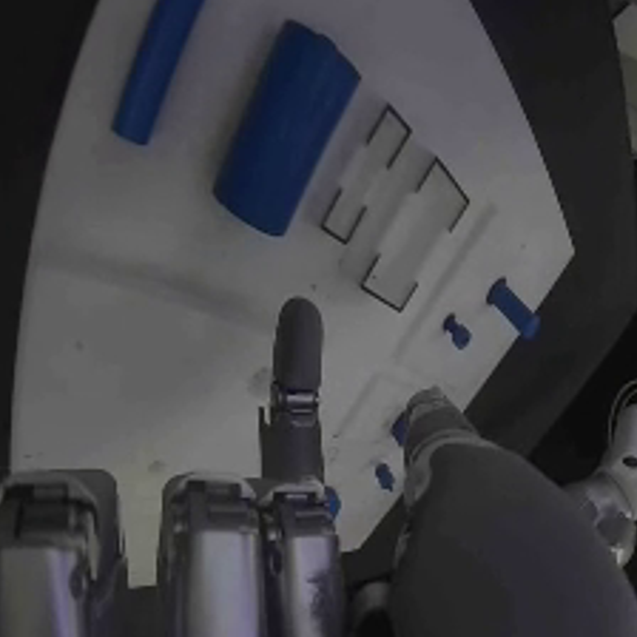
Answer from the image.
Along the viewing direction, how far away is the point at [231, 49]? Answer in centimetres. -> I'd estimate 13.7 cm.
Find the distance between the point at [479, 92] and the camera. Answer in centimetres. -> It's roughly 19.9 cm from the lens.
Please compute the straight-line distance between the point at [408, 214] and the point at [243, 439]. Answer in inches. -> approx 5.5 in
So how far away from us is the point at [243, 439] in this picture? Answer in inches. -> Its depth is about 8.7 in.
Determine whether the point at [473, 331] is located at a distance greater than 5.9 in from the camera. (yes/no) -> Yes
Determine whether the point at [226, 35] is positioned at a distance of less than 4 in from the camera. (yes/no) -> No
